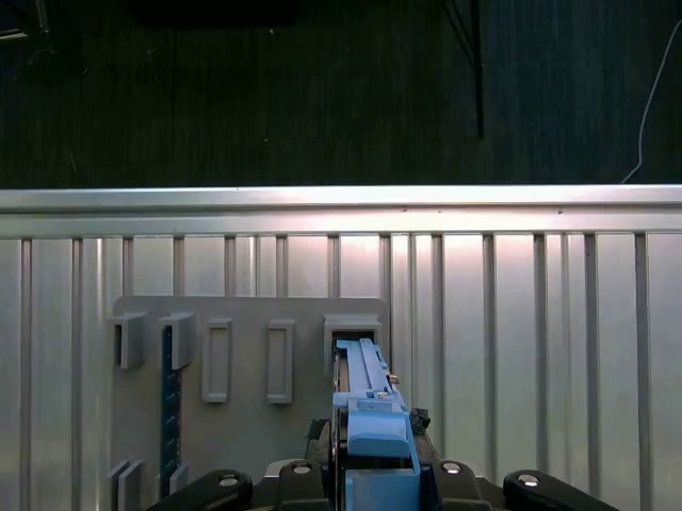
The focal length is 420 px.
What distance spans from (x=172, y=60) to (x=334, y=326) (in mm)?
1140

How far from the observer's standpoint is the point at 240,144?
1.138 metres

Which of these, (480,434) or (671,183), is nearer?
(480,434)

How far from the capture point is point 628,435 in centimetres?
32.0

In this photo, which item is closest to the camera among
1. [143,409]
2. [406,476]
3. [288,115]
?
[406,476]

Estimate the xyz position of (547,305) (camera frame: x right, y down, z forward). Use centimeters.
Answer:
(15.8, 3.4, 32.2)

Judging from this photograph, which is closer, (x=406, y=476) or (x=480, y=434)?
(x=406, y=476)

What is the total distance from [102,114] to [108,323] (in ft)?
3.524

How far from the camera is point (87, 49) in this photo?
1142mm

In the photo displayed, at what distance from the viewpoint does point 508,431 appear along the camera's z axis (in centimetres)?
32.0

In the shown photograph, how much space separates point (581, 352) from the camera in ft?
1.055

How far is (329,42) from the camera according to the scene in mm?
1151

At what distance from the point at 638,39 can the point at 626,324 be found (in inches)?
49.48

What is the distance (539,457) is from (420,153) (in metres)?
0.939

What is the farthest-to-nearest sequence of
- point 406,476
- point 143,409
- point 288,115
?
point 288,115 → point 143,409 → point 406,476

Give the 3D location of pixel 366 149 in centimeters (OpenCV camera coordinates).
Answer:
(6.8, -30.0, 114.3)

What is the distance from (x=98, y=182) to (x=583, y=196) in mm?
1184

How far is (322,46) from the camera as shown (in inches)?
45.29

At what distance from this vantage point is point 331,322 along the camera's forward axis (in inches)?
11.31

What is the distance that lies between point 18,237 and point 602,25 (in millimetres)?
1463

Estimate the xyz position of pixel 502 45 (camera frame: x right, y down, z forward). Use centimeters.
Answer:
(45.2, -60.2, 116.9)

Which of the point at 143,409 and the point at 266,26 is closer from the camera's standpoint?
the point at 143,409

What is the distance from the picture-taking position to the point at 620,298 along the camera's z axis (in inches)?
12.69
